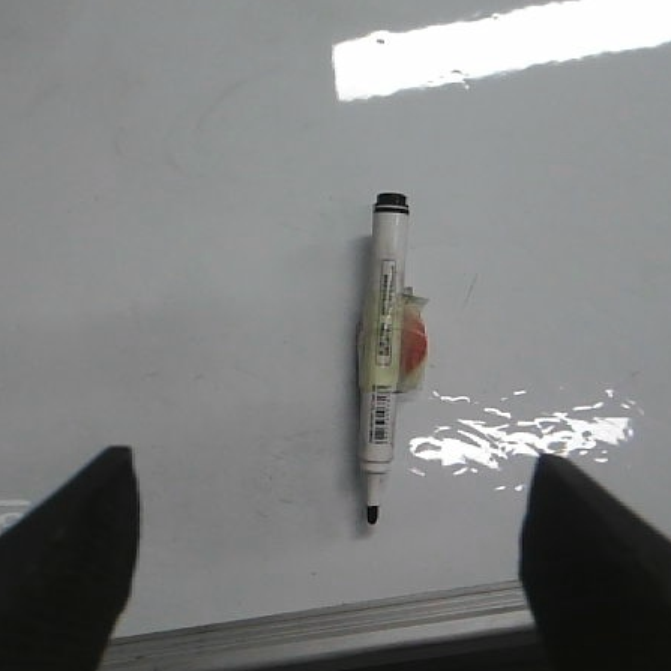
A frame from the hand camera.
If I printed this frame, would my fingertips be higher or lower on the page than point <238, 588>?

The fingertips are higher in the frame.

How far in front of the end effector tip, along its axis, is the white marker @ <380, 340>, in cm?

18.3 cm forward.

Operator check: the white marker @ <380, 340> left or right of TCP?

Right, as far as I can tell.

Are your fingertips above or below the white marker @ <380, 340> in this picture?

In the picture, the fingertips are below the white marker @ <380, 340>.

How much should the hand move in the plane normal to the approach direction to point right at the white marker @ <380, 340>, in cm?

Move the gripper 2.3 cm right and 5.5 cm down.

